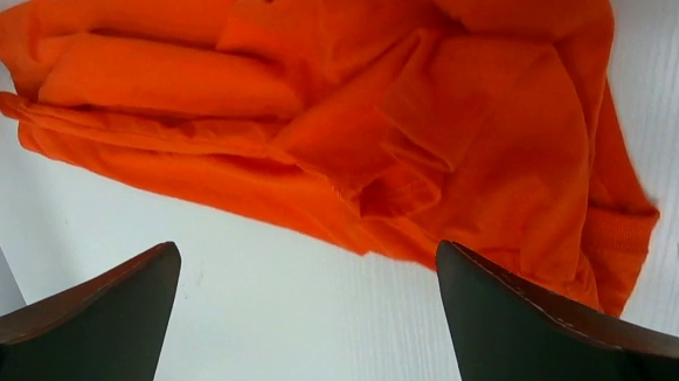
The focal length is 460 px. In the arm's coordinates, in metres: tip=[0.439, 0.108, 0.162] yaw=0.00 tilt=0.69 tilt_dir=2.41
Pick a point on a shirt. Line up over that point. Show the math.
Shirt: at (402, 88)
Spot straight below the gripper: (412, 162)
Offset right in the image ≈ -0.005 m
Offset up in the image ≈ 0.037 m
Image right, in the arm's axes = (cos(yaw), sin(yaw)) = (cos(0.00), sin(0.00)) = (1.000, 0.000)
Image up, in the arm's axes = (-sin(yaw), cos(yaw)) = (0.000, 1.000)
Move = offset right × image right + offset up × image up = -0.005 × (1.000, 0.000) + 0.037 × (0.000, 1.000) = (-0.005, 0.037) m
New position = tip + move = (0.439, 0.108) + (-0.005, 0.037) = (0.434, 0.145) m
Length of the move = √((-0.005)² + 0.037²) = 0.037 m
Lined up before moving (within 0.02 m)? 0.037 ≥ 0.02, so no
